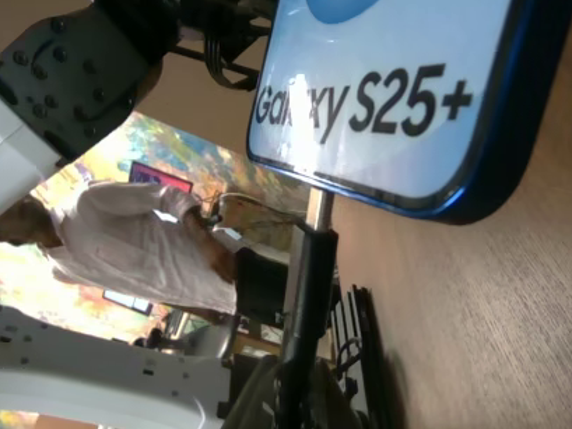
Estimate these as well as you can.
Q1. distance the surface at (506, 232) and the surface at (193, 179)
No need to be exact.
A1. 2672 mm

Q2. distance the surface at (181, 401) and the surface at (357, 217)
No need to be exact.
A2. 420 mm

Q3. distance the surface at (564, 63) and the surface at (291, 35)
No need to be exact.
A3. 380 mm

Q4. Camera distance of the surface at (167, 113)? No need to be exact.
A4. 833 mm

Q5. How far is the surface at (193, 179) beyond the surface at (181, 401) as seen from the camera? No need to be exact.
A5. 2575 mm

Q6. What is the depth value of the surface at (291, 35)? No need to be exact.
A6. 97 mm

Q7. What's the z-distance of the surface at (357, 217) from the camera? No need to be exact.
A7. 696 mm

